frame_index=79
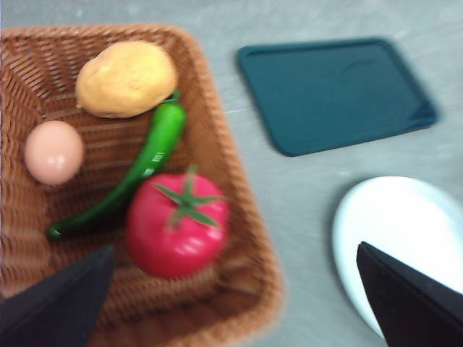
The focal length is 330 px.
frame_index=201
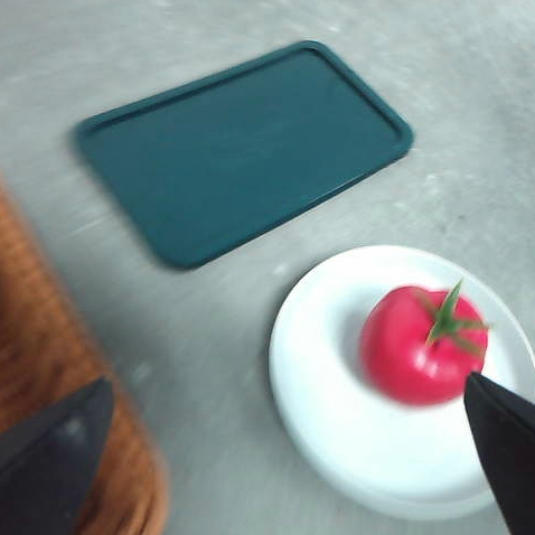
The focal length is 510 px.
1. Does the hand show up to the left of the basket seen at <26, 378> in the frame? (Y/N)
N
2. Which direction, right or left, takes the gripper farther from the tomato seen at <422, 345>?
Left
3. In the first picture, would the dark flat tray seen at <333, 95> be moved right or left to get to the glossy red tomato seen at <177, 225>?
Left
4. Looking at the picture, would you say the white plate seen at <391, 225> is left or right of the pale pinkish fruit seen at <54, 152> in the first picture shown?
Right
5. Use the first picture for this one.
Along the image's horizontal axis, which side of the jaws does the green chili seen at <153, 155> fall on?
Left
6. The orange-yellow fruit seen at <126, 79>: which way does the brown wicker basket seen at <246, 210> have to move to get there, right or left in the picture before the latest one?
Left
